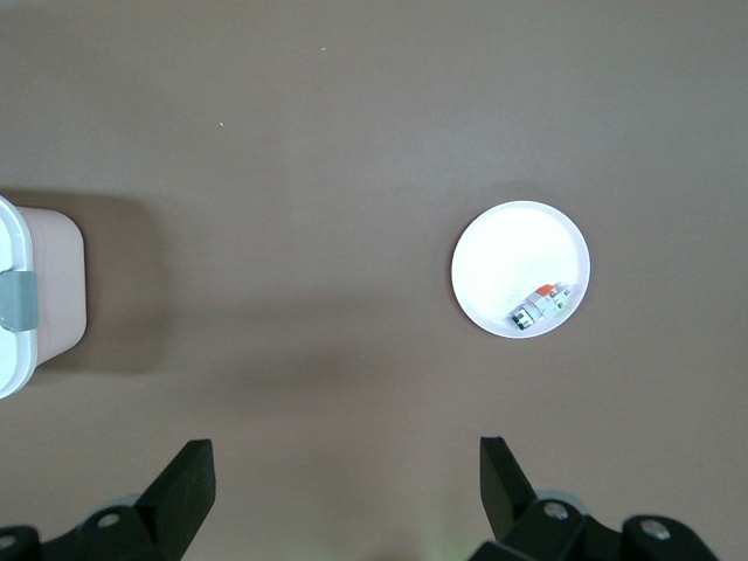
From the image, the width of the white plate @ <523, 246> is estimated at 18.4 centimeters.
